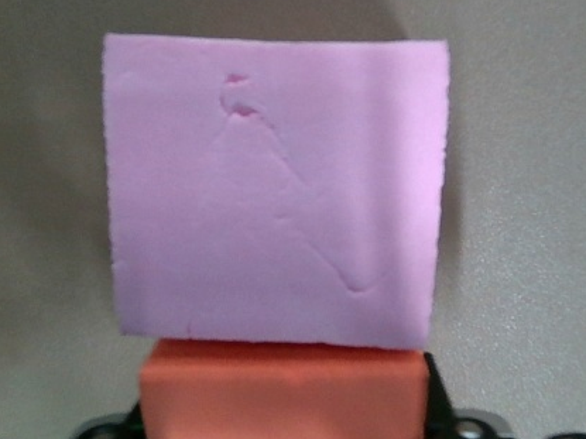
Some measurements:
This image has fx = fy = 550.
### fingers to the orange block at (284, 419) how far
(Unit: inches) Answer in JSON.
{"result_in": 2.1}

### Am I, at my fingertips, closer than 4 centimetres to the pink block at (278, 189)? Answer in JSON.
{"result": false}

